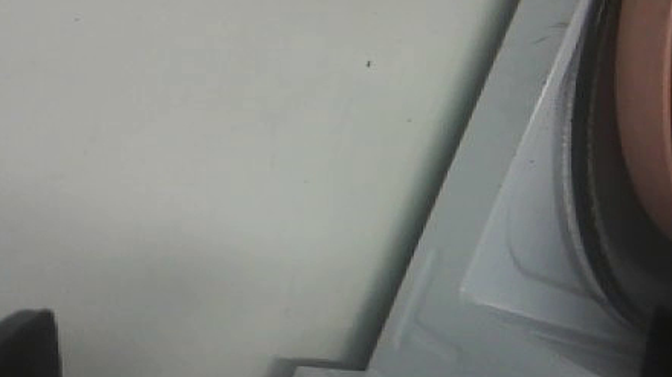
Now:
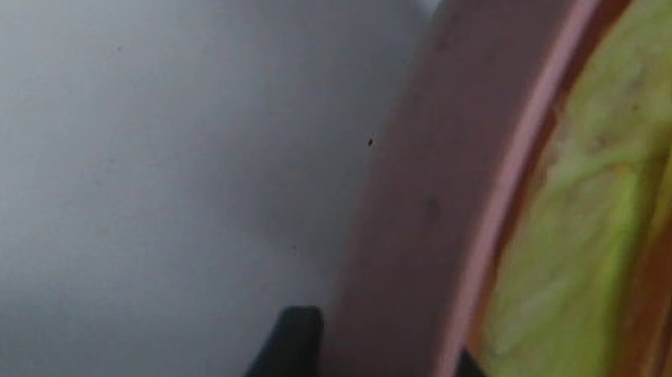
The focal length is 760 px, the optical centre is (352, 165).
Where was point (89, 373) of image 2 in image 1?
[124, 344]
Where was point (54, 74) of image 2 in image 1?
[17, 76]
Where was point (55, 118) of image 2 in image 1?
[30, 118]
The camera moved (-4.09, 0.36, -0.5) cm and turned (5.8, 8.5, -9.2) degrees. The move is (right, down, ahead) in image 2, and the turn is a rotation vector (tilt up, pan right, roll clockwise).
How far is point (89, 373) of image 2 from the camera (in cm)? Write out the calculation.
Match in image 1: (124, 344)
Lens distortion: small
Corrected for the turn = (124, 344) rotated by (-5.8, -8.5, 9.2) degrees = (-49, 389)
Parallax in x = -49 - 89 = -138 px
Pixels from centre = -49 - 352 = -401 px
Depth = (focal length × move right - pixels from centre × move ahead) / parallax = (760 × (-4.09) - (-401) × (-0.5)) / (-138) = (-3108.4 - 200.5) / (-138) = -3308.9 / (-138) = 24.0 cm
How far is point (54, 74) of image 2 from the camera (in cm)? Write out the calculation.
Match in image 1: (17, 76)
Lens distortion: small
Corrected for the turn = (17, 76) rotated by (-5.8, -8.5, 9.2) degrees = (-109, 84)
Parallax in x = -109 - 54 = -163 px
Pixels from centre = -109 - 352 = -461 px
Depth = (focal length × move right - pixels from centre × move ahead) / parallax = (760 × (-4.09) - (-461) × (-0.5)) / (-163) = (-3108.4 - 230.5) / (-163) = -3338.9 / (-163) = 20.5 cm
